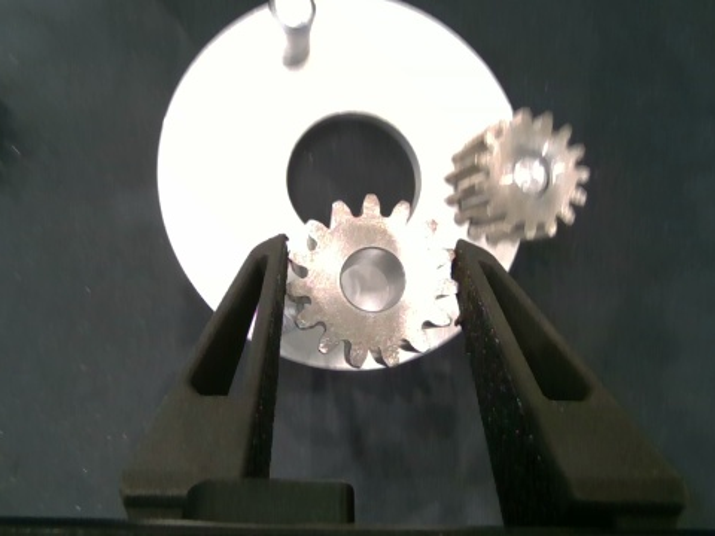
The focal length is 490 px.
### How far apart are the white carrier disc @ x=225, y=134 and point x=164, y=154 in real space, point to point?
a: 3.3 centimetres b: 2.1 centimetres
b

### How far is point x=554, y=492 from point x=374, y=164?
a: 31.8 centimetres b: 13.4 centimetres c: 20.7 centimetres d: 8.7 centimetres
b

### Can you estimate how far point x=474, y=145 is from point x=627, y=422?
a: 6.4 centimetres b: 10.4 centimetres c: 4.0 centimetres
b

